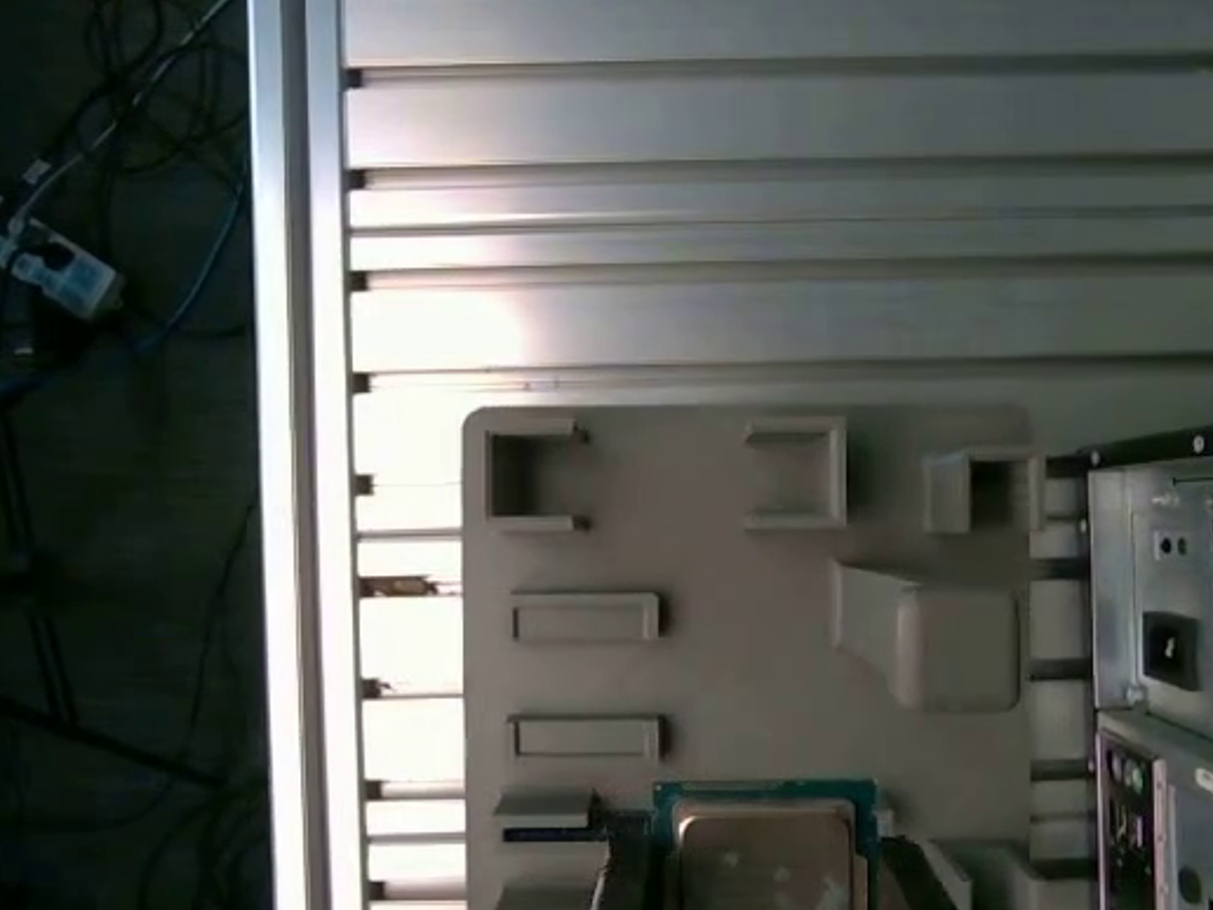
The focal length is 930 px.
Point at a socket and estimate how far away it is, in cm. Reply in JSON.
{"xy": [52, 264], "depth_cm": 115.5}
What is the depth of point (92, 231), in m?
1.185
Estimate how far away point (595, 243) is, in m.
0.363
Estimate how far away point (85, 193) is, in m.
1.185
